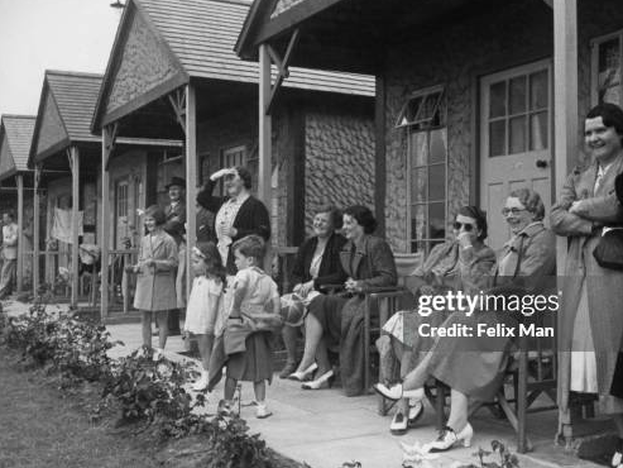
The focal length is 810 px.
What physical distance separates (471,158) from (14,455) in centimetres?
484

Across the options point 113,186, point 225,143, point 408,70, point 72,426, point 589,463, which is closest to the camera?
point 589,463

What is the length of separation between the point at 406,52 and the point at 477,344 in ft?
15.4

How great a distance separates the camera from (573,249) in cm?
447

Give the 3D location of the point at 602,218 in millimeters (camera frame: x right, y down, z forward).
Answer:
(1514, -82, 4182)

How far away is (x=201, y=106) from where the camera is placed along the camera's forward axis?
41.4 ft

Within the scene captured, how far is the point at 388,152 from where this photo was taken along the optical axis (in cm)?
908

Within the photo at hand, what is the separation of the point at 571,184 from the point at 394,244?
4486 mm

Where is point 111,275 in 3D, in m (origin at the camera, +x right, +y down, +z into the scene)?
(-3.39, 0.70, 13.88)

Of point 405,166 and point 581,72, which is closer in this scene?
point 581,72

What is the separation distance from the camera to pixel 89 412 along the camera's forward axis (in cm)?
601

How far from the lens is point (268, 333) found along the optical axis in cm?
587

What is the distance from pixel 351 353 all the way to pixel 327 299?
1.88 feet

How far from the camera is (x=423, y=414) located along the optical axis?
5.80 meters

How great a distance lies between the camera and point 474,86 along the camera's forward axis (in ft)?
25.4

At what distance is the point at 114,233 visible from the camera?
18.2 m

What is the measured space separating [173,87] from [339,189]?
2.82 m

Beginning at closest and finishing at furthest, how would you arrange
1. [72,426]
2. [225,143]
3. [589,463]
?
[589,463]
[72,426]
[225,143]

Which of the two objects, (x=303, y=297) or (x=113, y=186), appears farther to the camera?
(x=113, y=186)

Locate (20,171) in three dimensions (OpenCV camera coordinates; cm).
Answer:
(-708, -153, 1994)

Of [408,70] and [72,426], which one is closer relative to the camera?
[72,426]

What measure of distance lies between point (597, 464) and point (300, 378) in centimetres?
328

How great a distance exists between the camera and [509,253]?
5084 mm
